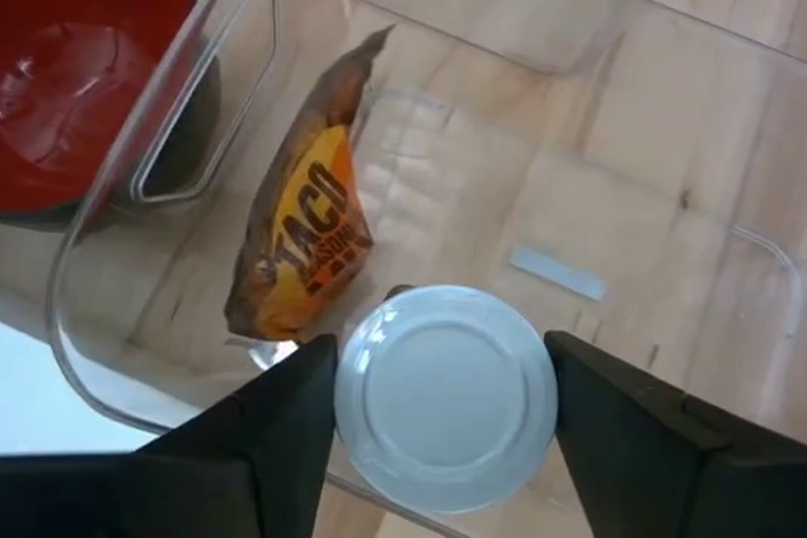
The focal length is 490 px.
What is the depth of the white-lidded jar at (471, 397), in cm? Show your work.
True size ≈ 4.3 cm
Opposite edges: (336, 407), (556, 391)
Apparent size = √((556 - 336)² + (407 - 391)²) = 221 px
Depth = focal length · true size / apparent size = 490 · 4.3 / 221 = 9.5 cm
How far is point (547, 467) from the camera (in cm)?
20.3
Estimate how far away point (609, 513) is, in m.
0.08
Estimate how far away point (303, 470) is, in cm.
7.8
